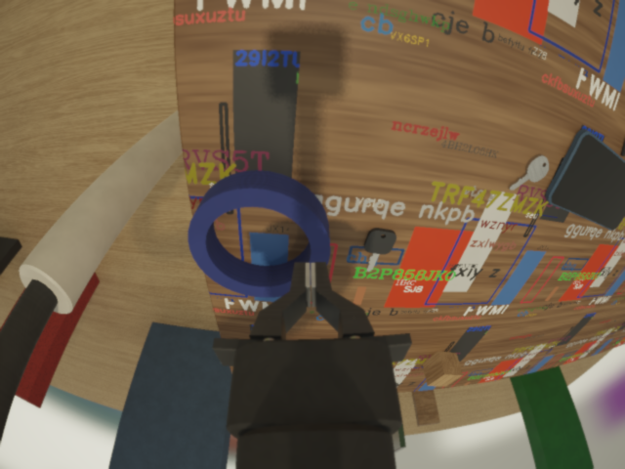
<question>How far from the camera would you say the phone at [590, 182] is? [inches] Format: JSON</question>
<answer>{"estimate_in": 7.2}</answer>
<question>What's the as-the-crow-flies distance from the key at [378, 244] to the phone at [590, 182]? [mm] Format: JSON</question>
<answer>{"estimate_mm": 208}</answer>
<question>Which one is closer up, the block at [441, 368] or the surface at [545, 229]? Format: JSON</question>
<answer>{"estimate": "surface at [545, 229]"}</answer>
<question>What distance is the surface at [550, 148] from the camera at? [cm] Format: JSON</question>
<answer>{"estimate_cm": 17.6}</answer>
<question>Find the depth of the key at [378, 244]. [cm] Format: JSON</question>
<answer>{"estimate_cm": 23.3}</answer>
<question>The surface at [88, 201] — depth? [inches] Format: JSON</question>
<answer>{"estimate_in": 13.5}</answer>
